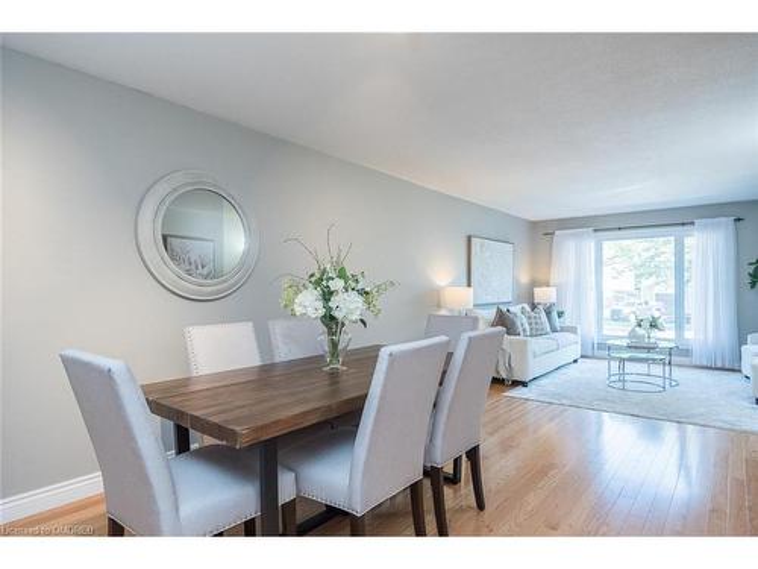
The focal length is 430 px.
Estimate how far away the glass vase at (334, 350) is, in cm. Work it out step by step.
Opposite edges: (335, 323), (338, 371)
Actual span ≈ 25.6 cm
Span in the image = √((338 − 335)² + (371 − 323)²) = 48 px
Distance = focal length × actual span ÷ span in the image = 430 × 25.6 ÷ 48 = 229.3 cm
